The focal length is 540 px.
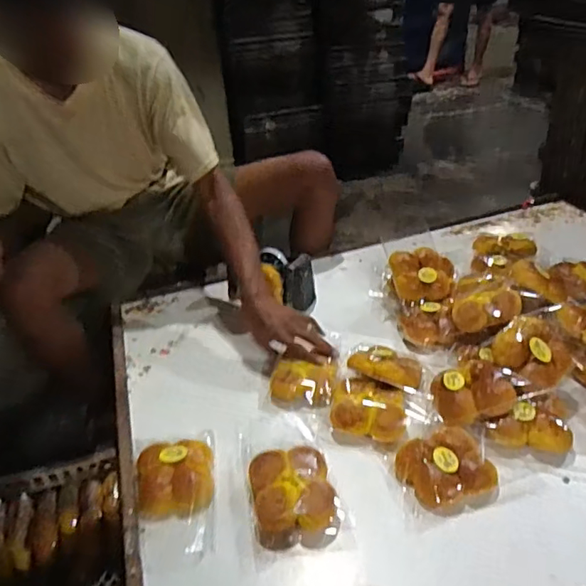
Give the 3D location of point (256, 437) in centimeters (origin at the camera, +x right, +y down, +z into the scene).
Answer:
(-5.5, 21.9, 81.6)

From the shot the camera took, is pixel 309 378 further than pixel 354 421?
Yes

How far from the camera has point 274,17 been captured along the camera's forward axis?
2075 millimetres

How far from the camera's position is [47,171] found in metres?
1.092

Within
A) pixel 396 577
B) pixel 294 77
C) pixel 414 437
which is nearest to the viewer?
pixel 396 577

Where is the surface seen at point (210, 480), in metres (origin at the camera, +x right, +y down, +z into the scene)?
(-0.116, 0.263, 0.757)

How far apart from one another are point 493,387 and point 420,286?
0.989 ft

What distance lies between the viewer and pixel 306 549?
26.65 inches

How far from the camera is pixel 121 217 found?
120.6 cm

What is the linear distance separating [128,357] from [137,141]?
0.450 m

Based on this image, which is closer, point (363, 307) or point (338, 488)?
point (338, 488)

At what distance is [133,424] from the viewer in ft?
2.854

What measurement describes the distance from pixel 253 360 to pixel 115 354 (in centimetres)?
26.5

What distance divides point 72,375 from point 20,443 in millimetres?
193

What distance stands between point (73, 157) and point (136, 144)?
0.418 ft

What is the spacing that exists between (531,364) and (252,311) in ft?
1.556

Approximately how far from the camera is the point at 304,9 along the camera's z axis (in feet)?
6.943

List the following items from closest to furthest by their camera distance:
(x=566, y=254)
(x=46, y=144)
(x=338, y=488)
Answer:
(x=338, y=488), (x=46, y=144), (x=566, y=254)

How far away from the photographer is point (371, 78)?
7.528 feet

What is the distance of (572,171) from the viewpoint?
1420 mm

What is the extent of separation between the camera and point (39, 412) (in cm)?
133.5

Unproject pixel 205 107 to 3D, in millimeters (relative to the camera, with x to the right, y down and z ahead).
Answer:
(-325, -690, 2011)

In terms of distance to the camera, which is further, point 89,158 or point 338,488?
point 89,158
